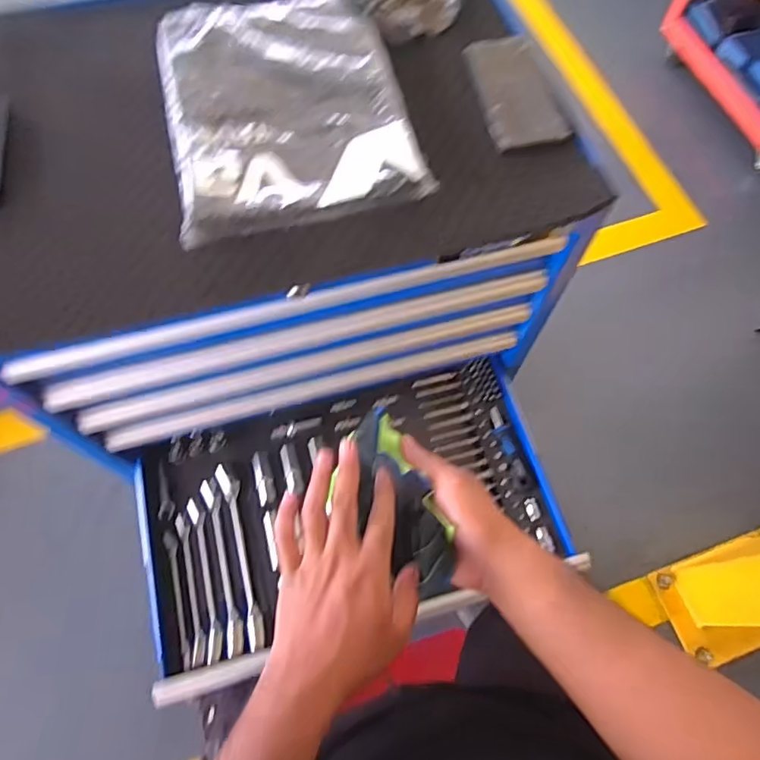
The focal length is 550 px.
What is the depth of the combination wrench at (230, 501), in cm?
80.7
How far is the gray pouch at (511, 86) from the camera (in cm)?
62.2
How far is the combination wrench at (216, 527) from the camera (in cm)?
79.8
